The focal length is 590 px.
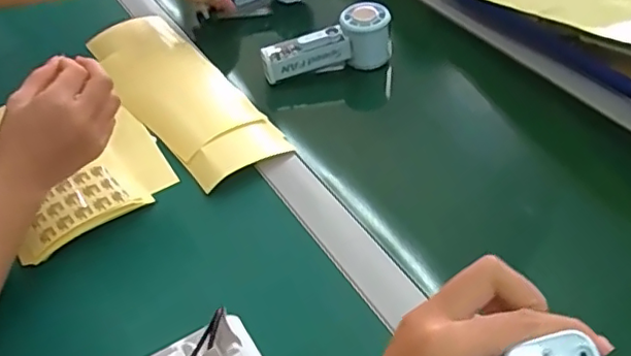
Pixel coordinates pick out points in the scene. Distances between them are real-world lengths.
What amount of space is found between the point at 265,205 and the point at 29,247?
20.2cm

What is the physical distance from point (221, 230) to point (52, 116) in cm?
17.1

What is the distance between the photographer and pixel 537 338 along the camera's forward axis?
0.842ft

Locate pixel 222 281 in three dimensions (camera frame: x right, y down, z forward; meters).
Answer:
(-0.086, 0.095, 0.553)

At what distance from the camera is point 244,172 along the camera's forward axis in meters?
0.565

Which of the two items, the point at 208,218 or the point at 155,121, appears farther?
the point at 155,121

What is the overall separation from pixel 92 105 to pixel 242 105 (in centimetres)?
28.4

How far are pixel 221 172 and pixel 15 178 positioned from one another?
16.7 centimetres

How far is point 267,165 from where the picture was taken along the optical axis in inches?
22.61

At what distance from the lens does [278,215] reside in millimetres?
565

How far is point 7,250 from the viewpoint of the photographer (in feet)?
1.574

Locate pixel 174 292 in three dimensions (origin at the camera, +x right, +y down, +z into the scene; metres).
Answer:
(-0.127, 0.104, 0.543)

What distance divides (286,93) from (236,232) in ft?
0.693

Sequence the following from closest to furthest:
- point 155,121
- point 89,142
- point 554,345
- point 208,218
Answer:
point 554,345
point 89,142
point 208,218
point 155,121

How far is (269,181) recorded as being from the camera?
577mm

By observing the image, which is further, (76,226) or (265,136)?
(265,136)

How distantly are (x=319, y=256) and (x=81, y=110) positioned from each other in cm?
24.5

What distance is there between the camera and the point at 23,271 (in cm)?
51.0

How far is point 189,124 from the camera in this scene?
76.3 centimetres

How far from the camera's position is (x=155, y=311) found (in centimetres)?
53.8

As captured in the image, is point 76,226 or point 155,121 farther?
point 155,121

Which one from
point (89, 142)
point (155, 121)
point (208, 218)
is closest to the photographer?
point (89, 142)

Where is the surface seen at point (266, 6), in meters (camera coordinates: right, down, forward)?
(-0.067, -0.235, 0.821)
